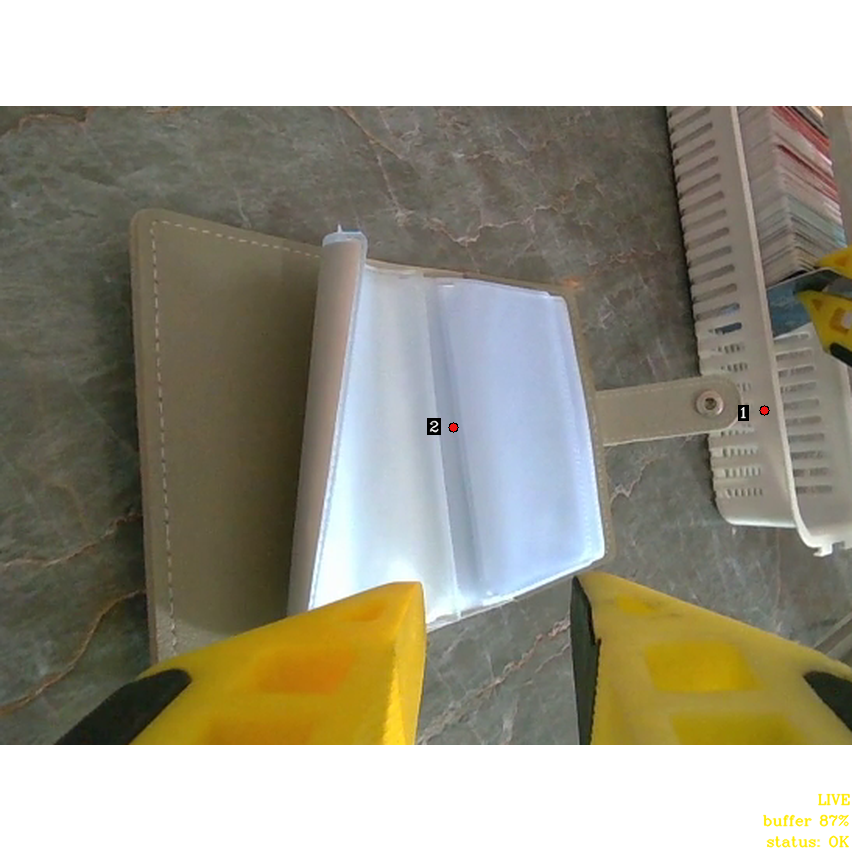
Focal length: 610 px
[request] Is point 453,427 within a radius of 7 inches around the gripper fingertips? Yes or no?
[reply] yes
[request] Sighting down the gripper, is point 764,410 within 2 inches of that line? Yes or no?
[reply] no
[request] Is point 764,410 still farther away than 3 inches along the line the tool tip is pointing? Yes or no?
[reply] yes
